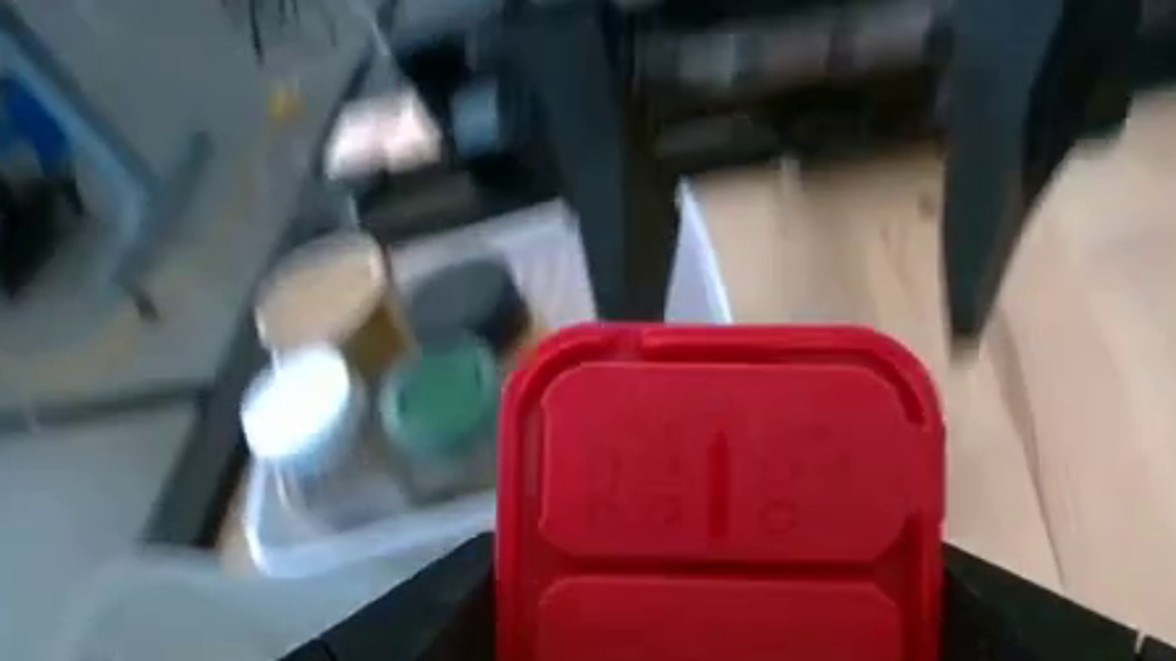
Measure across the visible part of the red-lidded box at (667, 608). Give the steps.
Real size ≈ 4.7 cm
Endpoints: (497, 608), (943, 608)
Apparent size = 943 - 497 = 446 px
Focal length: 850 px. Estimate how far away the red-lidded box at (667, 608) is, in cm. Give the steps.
Depth = focal length * real size / apparent size = 850 * 4.7 / 446 = 9.0 cm
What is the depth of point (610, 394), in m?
0.088
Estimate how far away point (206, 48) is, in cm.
324.7
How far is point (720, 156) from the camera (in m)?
0.493
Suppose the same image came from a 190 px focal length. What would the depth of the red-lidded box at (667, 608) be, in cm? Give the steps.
Depth = focal length * real size / apparent size = 190 * 4.7 / 446 = 2.0 cm
